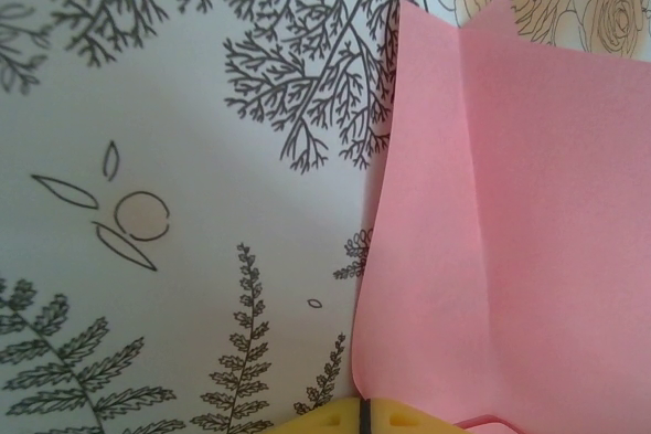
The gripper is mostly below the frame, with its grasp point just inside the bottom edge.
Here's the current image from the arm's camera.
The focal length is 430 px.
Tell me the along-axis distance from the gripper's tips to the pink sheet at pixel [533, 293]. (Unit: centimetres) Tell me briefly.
Roughly 1.9cm ahead of the tips.

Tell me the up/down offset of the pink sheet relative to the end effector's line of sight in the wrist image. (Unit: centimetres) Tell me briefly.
Estimate: 2.1cm up.

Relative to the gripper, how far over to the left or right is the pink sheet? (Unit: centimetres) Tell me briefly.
From here, 4.0cm right.

